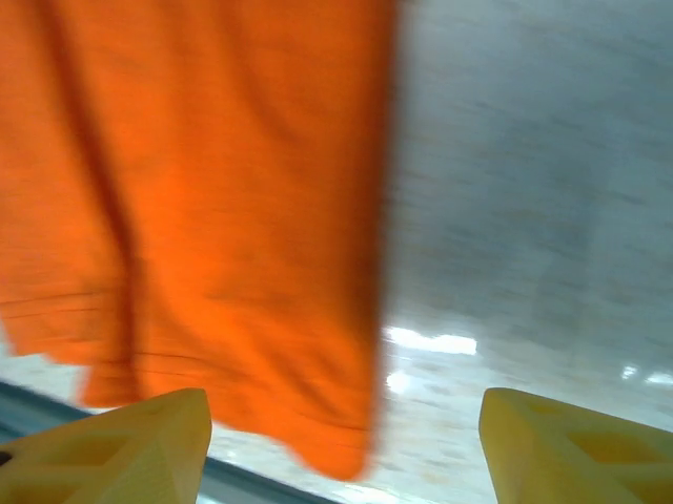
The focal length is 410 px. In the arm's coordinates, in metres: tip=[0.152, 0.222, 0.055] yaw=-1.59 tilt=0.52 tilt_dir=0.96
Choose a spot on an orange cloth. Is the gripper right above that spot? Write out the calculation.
Orange cloth: pixel (192, 146)
Where the gripper would land: (402, 341)
Offset right in the picture ≈ -0.076 m
Offset up in the picture ≈ 0.065 m
Picture right, in the arm's axes = (cos(yaw), sin(yaw)) = (cos(-1.59), sin(-1.59)) = (-0.019, -1.000)
Picture up, in the arm's axes = (-sin(yaw), cos(yaw)) = (1.000, -0.019)
Move = offset right × picture right + offset up × picture up = -0.076 × (-0.019, -1.000) + 0.065 × (1.000, -0.019) = (0.066, 0.075) m
Goal = tip + move = (0.152, 0.222) + (0.066, 0.075) = (0.218, 0.297) m
Length of the move = √(0.066² + 0.075²) = 0.100 m
Lined up (within 0.02 m)? 0.100 ≥ 0.02, so no
